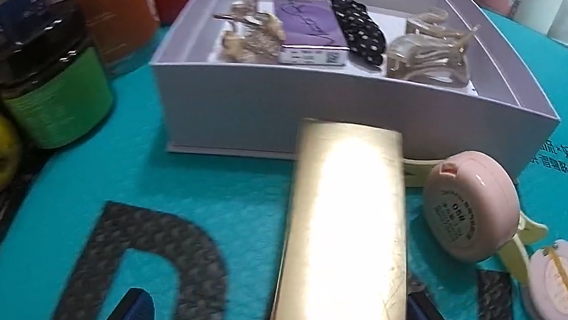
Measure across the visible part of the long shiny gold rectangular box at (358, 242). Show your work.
Actual size ≈ 4.4 cm
Edges: (285, 238), (405, 245)
Size in the image = √((405 − 285)² + (245 − 238)²) = 120 px
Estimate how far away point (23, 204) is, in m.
0.166
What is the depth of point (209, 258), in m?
0.151
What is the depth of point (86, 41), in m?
0.164
